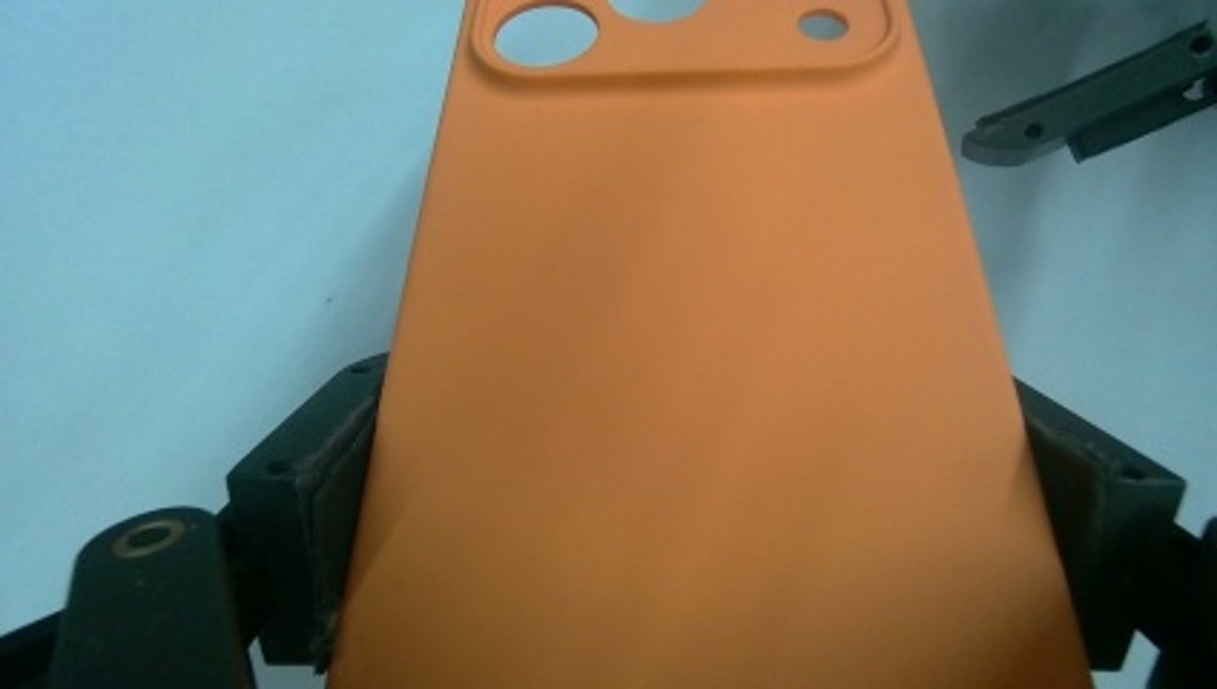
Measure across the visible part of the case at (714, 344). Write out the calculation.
True span ≈ 6.9 cm
Edge pixels: (394, 344), (1003, 344)
Apparent span = 1003 - 394 = 609 px
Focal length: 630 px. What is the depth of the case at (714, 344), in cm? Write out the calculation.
Depth = focal length × true span / apparent span = 630 × 6.9 / 609 = 7.1 cm
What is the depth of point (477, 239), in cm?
7.8
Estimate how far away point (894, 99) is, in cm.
8.2
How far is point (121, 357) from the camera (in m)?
0.154
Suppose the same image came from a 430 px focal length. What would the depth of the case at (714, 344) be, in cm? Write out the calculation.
Depth = focal length × true span / apparent span = 430 × 6.9 / 609 = 4.9 cm
